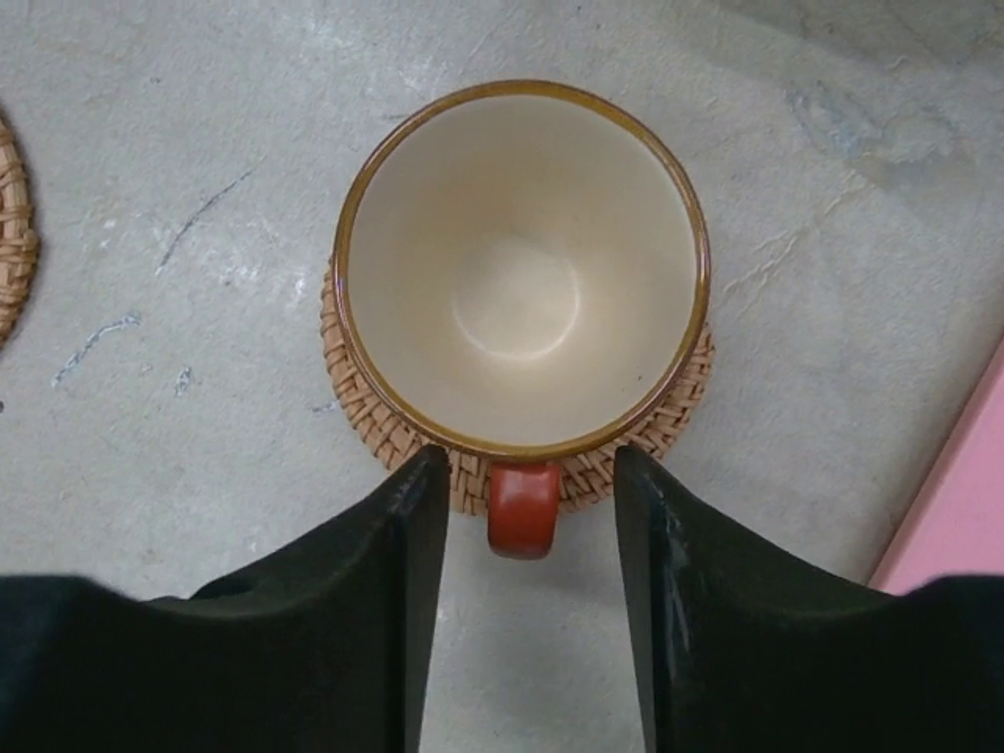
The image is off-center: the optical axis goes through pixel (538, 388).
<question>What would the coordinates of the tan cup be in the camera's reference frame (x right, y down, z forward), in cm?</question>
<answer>[0.4, -2.0, 16.5]</answer>
